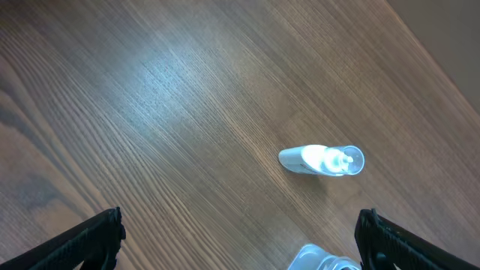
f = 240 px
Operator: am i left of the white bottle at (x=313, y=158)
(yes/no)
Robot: Yes.
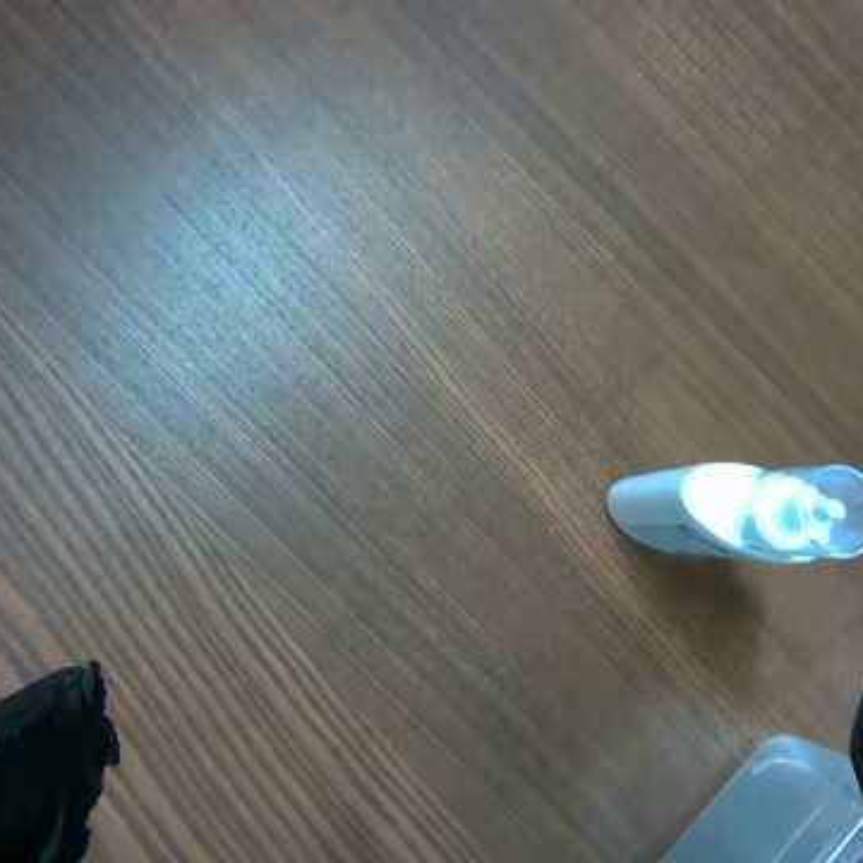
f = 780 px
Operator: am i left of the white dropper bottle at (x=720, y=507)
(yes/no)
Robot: Yes.
